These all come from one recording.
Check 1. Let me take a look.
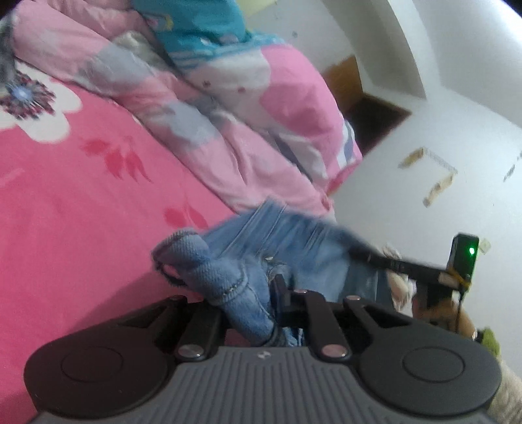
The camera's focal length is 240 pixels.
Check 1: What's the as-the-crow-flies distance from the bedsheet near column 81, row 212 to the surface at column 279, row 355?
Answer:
approx. 24 cm
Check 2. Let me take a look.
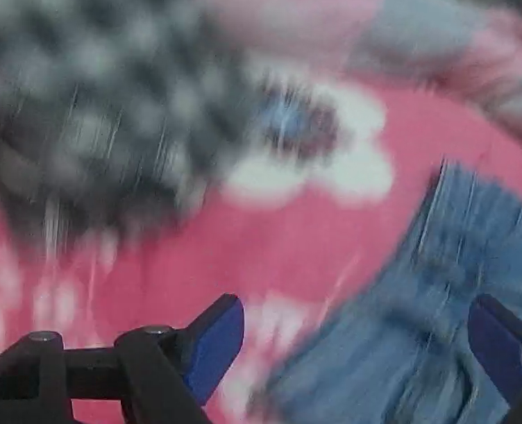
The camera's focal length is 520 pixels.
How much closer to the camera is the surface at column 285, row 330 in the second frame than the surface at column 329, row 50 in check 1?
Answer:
185 cm
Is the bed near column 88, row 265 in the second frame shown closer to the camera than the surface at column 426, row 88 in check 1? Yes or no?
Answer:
yes
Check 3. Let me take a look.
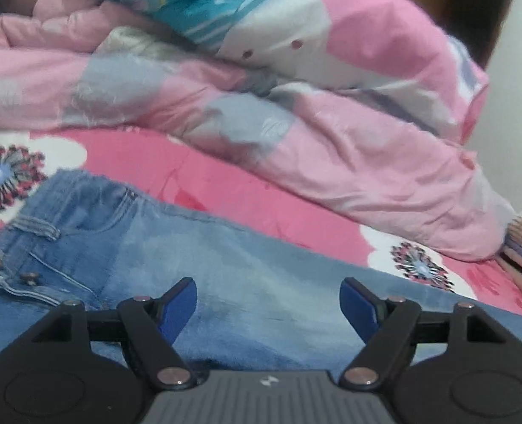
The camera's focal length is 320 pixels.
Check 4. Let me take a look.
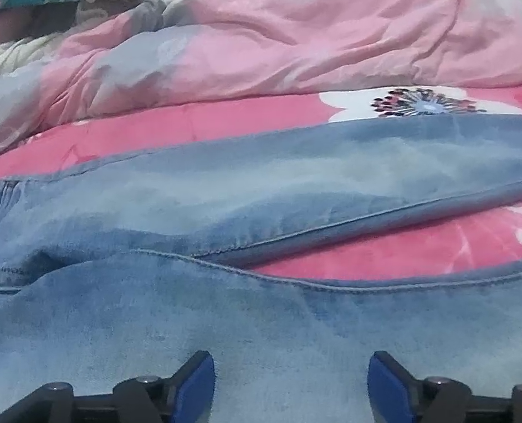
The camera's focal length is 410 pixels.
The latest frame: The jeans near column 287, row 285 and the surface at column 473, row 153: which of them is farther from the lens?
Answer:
the surface at column 473, row 153
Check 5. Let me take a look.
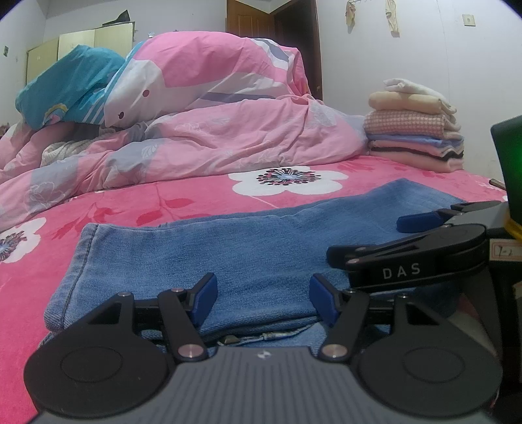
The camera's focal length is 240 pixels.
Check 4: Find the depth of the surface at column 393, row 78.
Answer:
approx. 50 cm
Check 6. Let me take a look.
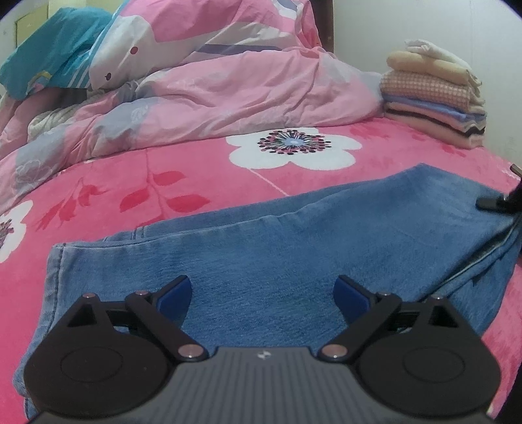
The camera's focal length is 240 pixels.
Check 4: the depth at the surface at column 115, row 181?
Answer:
approx. 32 cm
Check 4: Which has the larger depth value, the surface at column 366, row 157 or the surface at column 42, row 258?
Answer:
the surface at column 366, row 157
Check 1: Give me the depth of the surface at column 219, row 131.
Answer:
approx. 61 cm
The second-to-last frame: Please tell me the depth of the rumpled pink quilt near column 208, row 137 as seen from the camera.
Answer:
approx. 59 cm
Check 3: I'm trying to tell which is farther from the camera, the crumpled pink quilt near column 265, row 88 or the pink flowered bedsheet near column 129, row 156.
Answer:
the crumpled pink quilt
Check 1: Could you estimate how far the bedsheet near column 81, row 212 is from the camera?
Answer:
approx. 20 cm
